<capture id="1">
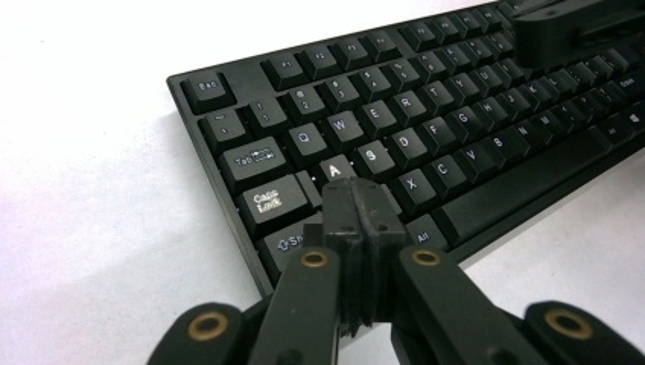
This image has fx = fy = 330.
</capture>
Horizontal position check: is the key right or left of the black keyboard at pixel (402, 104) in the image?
Left.
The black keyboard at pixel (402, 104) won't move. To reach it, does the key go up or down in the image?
Up.
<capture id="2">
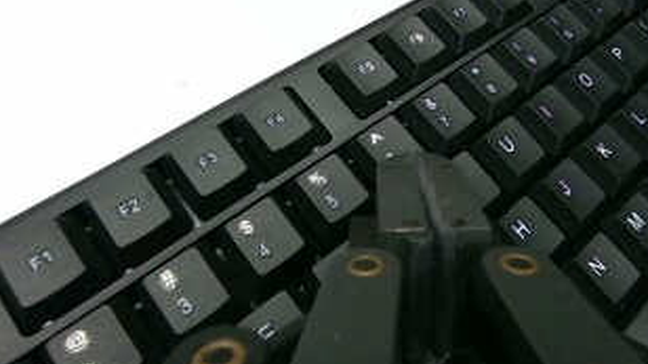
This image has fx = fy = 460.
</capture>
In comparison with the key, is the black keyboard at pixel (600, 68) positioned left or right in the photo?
Right.
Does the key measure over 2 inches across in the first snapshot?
No.
